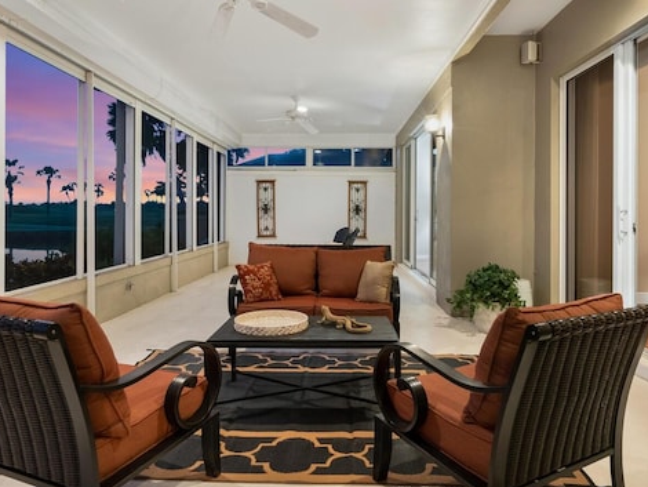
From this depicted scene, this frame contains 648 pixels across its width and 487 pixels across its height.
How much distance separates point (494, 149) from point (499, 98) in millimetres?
574

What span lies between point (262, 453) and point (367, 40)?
3977mm

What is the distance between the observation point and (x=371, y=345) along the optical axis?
106 inches

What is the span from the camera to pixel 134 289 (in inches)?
231

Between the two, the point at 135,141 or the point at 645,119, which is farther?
the point at 135,141

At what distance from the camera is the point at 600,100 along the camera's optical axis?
3994 mm

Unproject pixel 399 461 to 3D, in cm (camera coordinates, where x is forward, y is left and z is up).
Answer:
(232, -37, -106)

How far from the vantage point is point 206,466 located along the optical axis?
86.0 inches

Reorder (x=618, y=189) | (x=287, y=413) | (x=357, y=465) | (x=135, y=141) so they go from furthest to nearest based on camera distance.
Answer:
(x=135, y=141)
(x=618, y=189)
(x=287, y=413)
(x=357, y=465)

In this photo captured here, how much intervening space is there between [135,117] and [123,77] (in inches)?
27.5

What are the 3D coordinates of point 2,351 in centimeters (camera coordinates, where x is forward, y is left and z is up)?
(155, 105, -35)

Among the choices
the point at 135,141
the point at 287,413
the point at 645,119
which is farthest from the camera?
the point at 135,141

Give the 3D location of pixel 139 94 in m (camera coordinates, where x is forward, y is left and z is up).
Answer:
(5.68, 2.32, 1.88)

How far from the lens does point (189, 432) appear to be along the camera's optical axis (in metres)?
2.01

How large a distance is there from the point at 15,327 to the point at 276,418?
167 centimetres

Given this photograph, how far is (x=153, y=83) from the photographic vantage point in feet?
19.2

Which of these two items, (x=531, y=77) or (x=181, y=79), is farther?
(x=181, y=79)

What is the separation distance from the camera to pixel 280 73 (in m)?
5.92

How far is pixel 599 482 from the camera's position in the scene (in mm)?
2143

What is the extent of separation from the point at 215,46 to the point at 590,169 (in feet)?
13.2

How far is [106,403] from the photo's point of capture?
1.66 meters

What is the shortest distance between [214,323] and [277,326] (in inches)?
94.2

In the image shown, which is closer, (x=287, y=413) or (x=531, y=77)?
(x=287, y=413)
